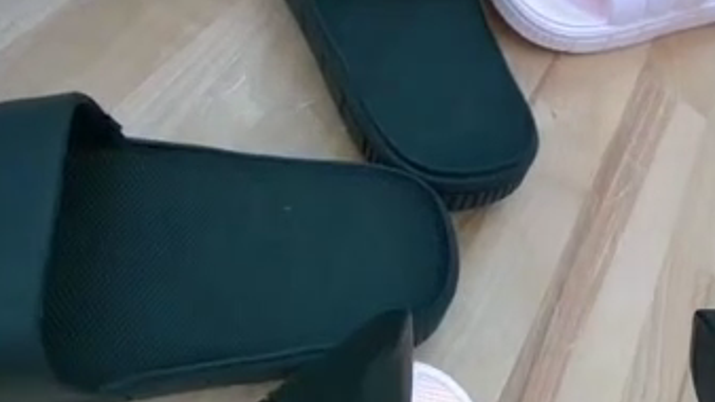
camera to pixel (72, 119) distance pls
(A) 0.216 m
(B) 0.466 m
(A)
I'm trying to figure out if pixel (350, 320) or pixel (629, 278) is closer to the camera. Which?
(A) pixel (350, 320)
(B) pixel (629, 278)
(A)
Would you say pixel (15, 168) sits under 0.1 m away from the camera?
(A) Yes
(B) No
(B)
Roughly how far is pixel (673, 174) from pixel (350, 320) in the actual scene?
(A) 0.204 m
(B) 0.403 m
(A)
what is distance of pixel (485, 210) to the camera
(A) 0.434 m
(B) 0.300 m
(B)
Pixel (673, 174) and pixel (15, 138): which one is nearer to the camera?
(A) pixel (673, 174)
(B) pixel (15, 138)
(B)
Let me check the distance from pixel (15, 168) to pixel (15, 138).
0.010 m
